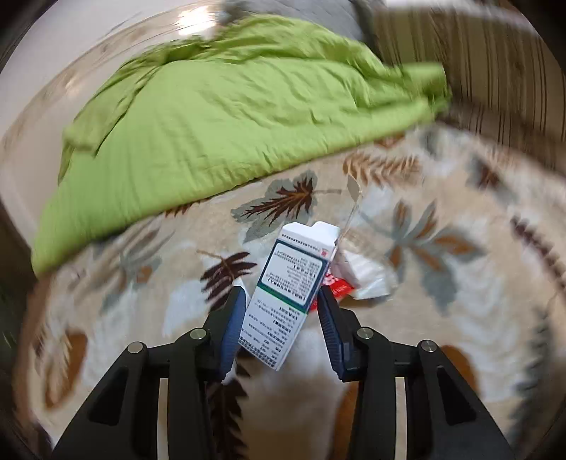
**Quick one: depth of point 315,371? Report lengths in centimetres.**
about 13.4 centimetres

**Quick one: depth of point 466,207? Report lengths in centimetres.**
about 21.5 centimetres

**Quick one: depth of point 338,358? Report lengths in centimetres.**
about 7.0 centimetres

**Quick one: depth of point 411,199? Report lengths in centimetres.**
about 25.3 centimetres

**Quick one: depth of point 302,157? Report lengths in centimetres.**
about 37.7 centimetres

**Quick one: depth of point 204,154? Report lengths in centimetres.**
about 34.0 centimetres

